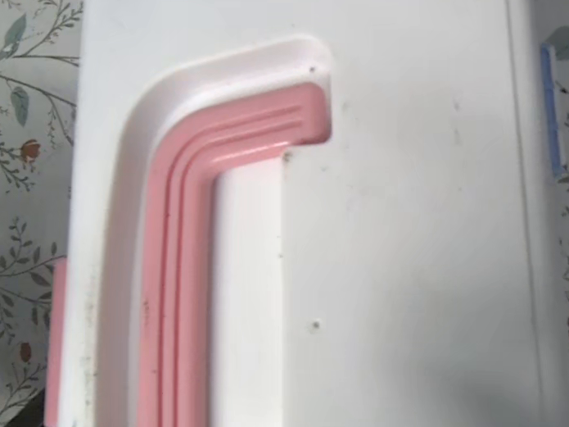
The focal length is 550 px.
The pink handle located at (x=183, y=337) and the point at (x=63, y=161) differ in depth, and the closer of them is the pink handle located at (x=183, y=337).
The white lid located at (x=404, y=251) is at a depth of 140 mm.
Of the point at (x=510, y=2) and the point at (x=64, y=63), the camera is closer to the point at (x=510, y=2).
